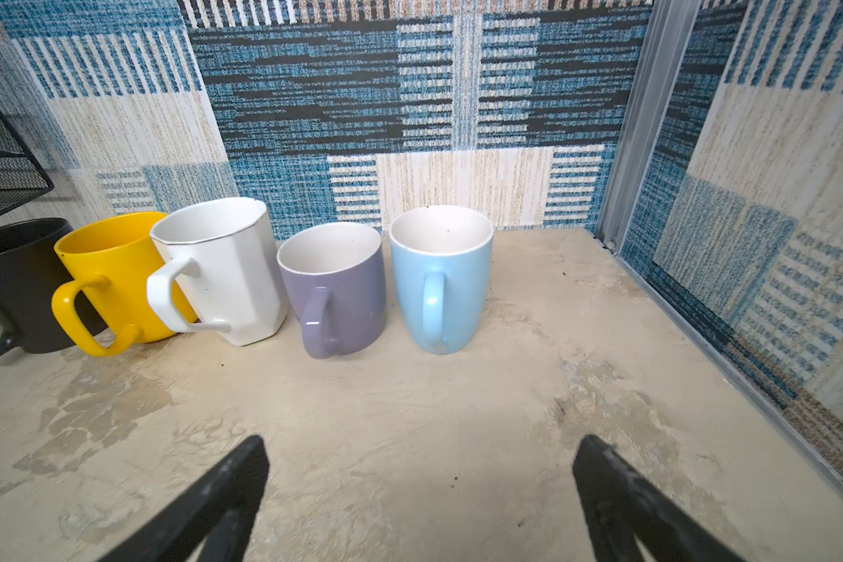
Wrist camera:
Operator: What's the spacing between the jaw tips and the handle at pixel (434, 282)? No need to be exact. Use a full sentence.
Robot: Distance from the claw tips to the handle at pixel (434, 282) is estimated at 12 centimeters.
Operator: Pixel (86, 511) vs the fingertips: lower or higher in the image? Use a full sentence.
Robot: Pixel (86, 511) is lower in the image.
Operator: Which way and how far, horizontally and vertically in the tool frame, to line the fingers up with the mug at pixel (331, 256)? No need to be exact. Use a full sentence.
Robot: It's 9 centimeters to the left and 4 centimeters down in the gripper's frame.
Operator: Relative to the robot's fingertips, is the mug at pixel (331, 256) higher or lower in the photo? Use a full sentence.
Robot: In the photo, the mug at pixel (331, 256) appears higher than the robot's fingertips.
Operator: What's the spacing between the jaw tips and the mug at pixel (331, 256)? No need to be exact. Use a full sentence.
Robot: Distance from the claw tips to the mug at pixel (331, 256) is estimated at 24 centimeters.
